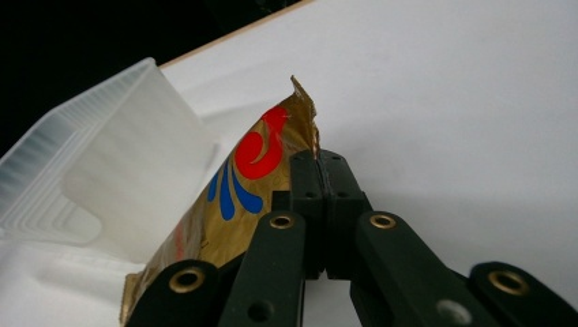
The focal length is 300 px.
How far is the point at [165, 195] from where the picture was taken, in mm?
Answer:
Its depth is about 219 mm.
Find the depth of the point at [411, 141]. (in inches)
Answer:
Somewhere near 6.9 in.
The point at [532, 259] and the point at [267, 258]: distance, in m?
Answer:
About 0.118 m.
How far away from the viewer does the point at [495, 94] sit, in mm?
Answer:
Approximately 166 mm.
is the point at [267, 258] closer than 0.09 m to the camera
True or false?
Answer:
true
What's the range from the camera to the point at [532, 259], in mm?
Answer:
Around 117 mm.
